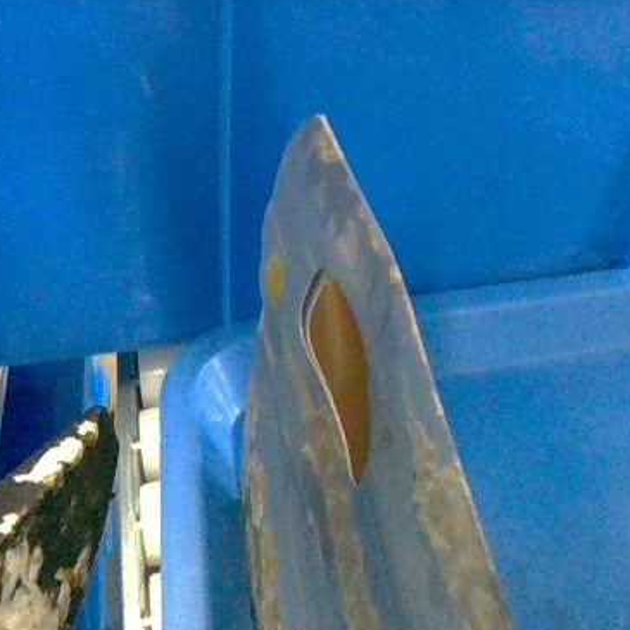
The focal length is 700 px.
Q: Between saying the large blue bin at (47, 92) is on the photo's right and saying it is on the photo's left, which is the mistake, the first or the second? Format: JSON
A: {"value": "the first"}
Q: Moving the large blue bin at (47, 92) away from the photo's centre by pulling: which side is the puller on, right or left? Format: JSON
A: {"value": "left"}
